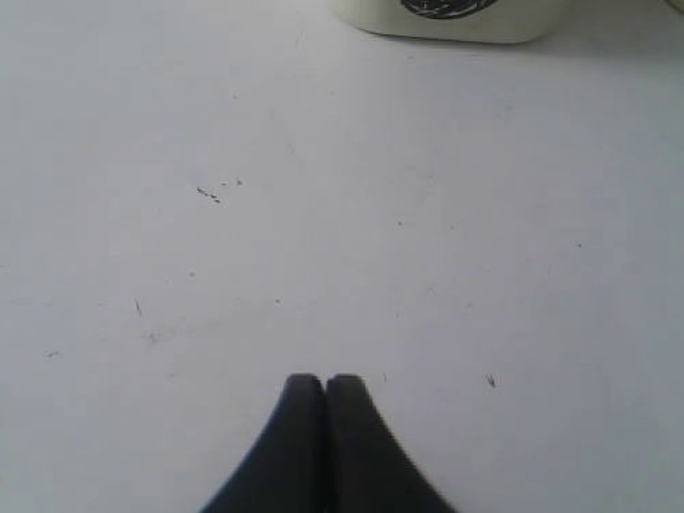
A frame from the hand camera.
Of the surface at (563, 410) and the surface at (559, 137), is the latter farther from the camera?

Yes

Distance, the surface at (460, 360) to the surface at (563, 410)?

2.6 cm

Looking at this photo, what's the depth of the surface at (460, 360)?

17.0 cm

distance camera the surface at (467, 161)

21.1 cm

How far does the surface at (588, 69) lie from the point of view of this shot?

24.2 cm

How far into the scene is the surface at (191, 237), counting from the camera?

18.4 cm

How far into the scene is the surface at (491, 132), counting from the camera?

22.0 cm

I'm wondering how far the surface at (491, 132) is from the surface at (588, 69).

5.2 cm

